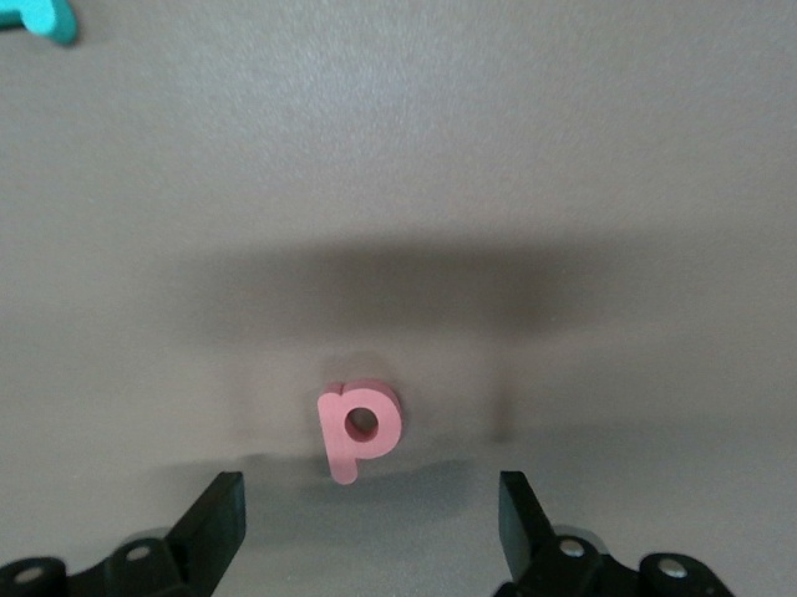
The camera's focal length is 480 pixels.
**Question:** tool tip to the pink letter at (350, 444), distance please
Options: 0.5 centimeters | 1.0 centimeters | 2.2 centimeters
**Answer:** 2.2 centimeters

